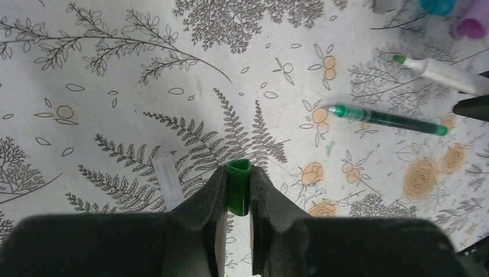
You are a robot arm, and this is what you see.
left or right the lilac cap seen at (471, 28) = right
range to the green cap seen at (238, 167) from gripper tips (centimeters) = 2
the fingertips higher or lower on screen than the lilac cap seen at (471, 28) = lower
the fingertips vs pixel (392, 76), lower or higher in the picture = lower
